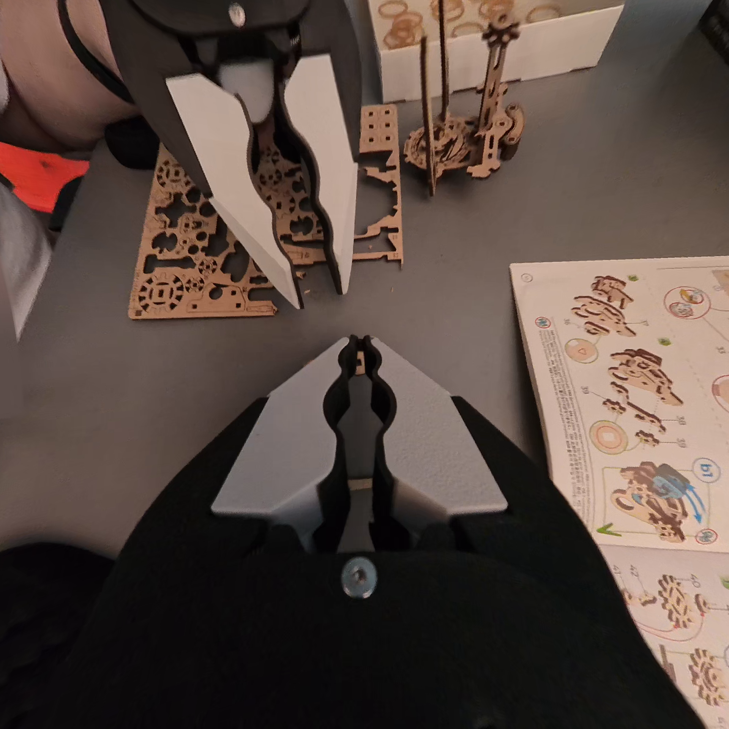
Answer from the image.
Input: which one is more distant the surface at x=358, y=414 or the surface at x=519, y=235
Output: The surface at x=519, y=235.
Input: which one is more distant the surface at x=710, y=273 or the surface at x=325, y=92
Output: The surface at x=710, y=273.
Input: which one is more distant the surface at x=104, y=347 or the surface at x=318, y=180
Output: The surface at x=104, y=347.
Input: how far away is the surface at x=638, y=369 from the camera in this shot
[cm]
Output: Approximately 15.0 cm.
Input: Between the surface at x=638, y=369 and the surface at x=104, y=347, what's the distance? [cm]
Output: Approximately 31.4 cm.
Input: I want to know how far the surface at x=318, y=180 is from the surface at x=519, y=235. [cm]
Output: Approximately 13.2 cm.
